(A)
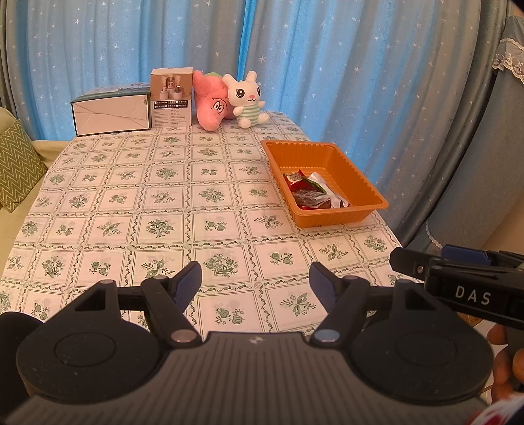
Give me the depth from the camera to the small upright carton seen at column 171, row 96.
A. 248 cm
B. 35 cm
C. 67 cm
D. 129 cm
C.
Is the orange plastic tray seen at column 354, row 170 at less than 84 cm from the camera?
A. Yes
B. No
A.
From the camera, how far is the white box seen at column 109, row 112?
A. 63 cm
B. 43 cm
A.
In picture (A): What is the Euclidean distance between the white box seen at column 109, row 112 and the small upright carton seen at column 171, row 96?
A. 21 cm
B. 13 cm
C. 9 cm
A.
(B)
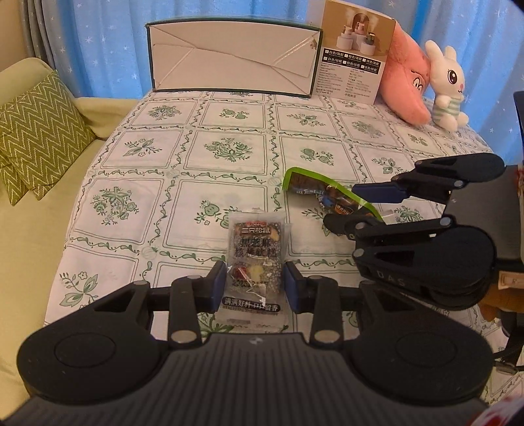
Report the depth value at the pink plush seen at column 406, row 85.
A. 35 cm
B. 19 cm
A.
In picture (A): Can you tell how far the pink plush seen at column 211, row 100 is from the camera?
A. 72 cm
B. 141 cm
A.
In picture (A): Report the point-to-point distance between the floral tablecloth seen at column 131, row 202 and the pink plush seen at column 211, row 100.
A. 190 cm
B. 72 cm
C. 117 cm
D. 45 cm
D.
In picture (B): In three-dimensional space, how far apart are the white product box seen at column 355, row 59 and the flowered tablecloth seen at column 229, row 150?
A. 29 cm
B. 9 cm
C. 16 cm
A.
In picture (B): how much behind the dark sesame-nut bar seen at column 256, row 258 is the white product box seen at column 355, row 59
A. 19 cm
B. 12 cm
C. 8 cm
A.
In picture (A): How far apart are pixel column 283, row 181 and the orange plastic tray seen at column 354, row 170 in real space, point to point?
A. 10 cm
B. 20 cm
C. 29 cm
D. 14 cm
B.
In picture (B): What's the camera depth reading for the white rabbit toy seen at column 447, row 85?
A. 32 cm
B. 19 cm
A.
